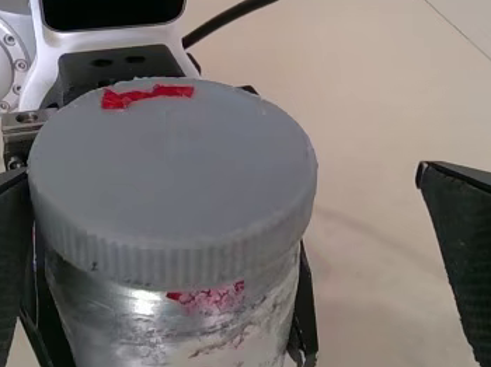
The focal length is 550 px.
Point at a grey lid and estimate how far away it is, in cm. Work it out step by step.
Position in the image: (163, 192)
Opposite edges: (31, 184), (314, 184)
Size in the image = 314 - 31 = 283 px
Real size: about 4.5 cm
Distance from the camera = focal length * real size / size in the image = 550 * 4.5 / 283 = 8.7 cm
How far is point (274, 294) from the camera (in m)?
0.092
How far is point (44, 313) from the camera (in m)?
0.109
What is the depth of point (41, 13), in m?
0.155
